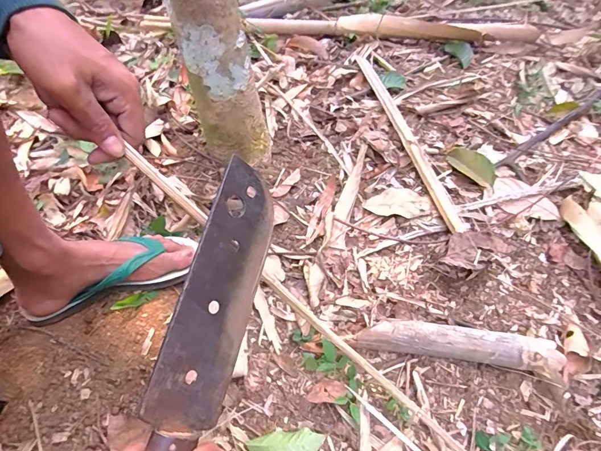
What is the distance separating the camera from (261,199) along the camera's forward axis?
34.0 centimetres

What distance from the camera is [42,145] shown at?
0.791 metres

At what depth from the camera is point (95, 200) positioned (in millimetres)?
674

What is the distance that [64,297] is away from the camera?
503 mm

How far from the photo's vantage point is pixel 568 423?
1.334 feet

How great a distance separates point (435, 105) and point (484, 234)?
317mm

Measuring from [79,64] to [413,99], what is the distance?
26.17 inches

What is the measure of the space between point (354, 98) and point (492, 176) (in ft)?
1.101

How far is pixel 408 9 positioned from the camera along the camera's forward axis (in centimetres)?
103.8

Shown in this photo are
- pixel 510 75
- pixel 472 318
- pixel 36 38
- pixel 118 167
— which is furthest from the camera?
pixel 510 75

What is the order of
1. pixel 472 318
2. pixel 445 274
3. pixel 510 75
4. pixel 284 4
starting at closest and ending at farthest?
pixel 472 318 → pixel 445 274 → pixel 510 75 → pixel 284 4

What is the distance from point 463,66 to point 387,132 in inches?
11.10

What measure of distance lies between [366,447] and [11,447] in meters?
0.395

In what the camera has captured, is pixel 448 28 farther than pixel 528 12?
No

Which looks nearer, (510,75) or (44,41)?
(44,41)

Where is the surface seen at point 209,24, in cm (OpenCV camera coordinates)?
(-12.3, -27.1, 50.1)

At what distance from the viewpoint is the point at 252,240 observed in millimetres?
332

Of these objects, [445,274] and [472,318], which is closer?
[472,318]

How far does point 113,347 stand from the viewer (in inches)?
18.77

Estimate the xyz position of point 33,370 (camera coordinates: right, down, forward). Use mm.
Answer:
(-336, 182, 467)

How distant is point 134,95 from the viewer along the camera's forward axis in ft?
1.008

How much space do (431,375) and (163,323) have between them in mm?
350

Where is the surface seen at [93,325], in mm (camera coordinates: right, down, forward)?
(-277, 134, 497)
